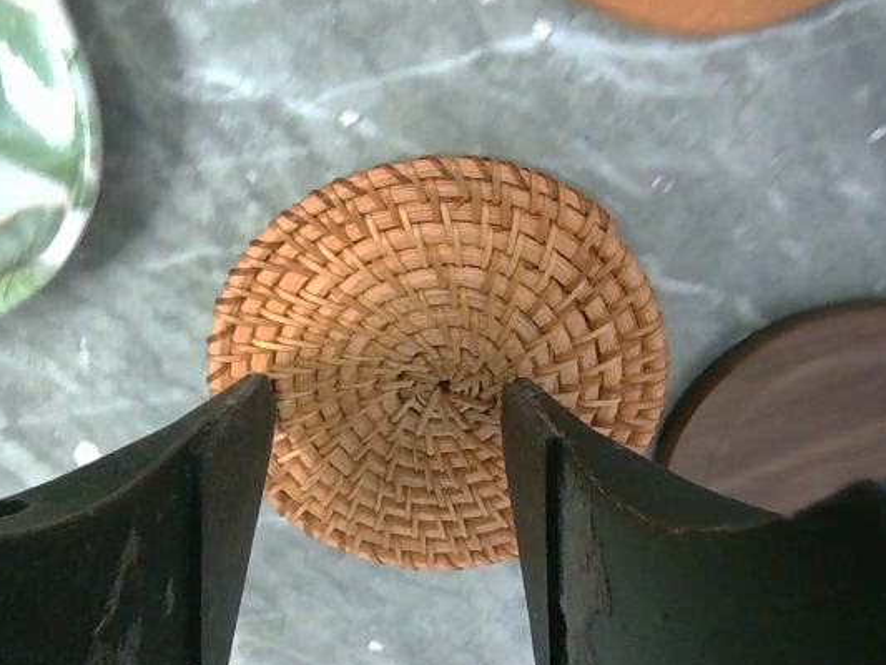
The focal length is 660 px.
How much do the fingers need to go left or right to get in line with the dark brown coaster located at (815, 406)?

98 mm to the right

